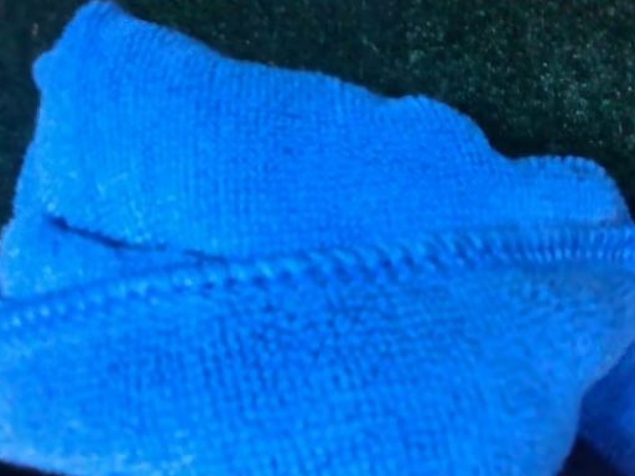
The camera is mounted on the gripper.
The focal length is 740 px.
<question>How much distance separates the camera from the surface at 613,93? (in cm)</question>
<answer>About 18.0 cm</answer>
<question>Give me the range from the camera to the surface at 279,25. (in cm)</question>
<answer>About 18.0 cm</answer>
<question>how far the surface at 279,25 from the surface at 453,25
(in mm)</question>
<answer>About 42 mm</answer>
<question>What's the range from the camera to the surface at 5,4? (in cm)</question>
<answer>About 18.1 cm</answer>
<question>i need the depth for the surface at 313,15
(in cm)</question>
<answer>About 18.0 cm</answer>
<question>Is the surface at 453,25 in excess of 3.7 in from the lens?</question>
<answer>Yes</answer>
